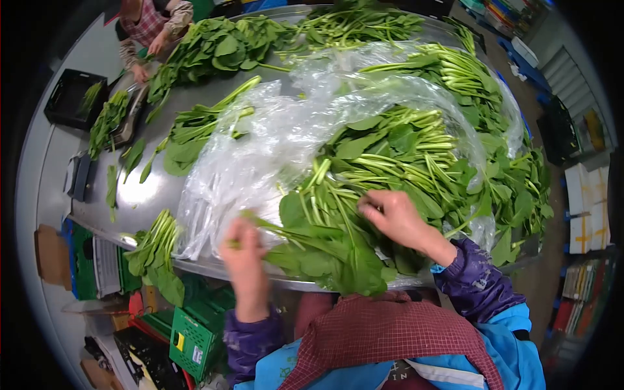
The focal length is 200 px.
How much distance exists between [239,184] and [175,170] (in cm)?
26.7

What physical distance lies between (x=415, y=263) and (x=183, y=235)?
1.824 feet

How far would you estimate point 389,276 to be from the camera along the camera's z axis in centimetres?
38.3

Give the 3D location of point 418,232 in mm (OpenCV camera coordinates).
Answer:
(141, 48, 256)

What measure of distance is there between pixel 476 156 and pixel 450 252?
0.983 feet

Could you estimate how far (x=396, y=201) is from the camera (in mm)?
269

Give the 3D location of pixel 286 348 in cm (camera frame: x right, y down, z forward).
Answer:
(-4.2, 19.8, 20.9)

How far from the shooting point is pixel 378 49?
525 mm

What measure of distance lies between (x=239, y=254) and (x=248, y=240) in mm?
23

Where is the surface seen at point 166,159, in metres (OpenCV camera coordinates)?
(-0.436, -0.113, 0.450)

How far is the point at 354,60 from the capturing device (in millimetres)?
522

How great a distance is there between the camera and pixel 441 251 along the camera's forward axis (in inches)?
9.45

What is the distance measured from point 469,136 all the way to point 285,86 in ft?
1.797

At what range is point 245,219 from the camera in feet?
0.822

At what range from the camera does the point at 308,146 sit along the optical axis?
41.0cm

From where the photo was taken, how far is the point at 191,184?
0.424m

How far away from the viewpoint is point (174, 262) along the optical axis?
1.383ft
